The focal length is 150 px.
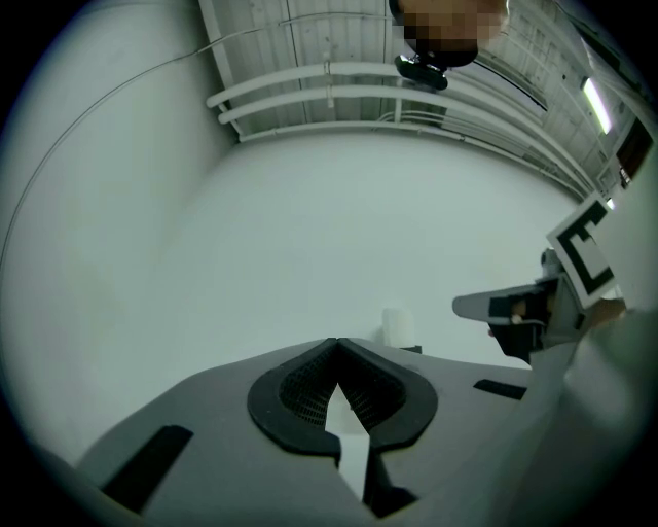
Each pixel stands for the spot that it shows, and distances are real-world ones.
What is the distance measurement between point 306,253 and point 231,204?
53.9 cm

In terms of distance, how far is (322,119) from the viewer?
1151mm

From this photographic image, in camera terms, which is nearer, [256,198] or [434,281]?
[434,281]

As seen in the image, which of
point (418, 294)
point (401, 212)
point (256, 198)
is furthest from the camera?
point (256, 198)

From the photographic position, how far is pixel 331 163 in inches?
31.63

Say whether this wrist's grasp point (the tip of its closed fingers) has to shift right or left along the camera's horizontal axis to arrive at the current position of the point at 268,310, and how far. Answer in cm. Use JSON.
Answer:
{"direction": "left", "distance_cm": 20.4}

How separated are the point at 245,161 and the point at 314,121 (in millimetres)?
789

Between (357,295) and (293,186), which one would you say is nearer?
(357,295)

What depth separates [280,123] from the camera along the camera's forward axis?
1147 millimetres

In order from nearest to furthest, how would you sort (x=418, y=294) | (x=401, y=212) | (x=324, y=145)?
(x=418, y=294) → (x=401, y=212) → (x=324, y=145)

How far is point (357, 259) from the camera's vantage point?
51.1 centimetres

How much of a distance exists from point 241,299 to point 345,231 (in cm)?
44.2

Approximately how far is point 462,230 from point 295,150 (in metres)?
1.090

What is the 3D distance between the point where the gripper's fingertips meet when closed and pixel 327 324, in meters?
0.337

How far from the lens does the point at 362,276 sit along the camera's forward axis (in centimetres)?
48.4

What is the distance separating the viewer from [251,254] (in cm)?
54.7

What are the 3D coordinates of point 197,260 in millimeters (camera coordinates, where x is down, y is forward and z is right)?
(-9, 553, -585)

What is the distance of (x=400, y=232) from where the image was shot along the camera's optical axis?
55.4 centimetres

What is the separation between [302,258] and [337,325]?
0.248 meters

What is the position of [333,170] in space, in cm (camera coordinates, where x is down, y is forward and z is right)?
(-50.0, 76.4, 0.8)

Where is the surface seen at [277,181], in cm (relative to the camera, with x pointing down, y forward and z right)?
(-43.6, 75.2, -29.6)

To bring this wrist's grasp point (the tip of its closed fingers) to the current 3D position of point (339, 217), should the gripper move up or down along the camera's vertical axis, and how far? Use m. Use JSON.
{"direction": "up", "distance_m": 0.233}

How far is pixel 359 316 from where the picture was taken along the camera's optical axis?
427 millimetres

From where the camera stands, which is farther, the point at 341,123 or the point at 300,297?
the point at 341,123

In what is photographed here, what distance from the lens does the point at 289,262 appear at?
521 millimetres

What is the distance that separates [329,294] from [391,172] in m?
0.726

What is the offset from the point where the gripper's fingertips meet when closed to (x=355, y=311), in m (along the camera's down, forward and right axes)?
(0.087, 0.325, 0.059)
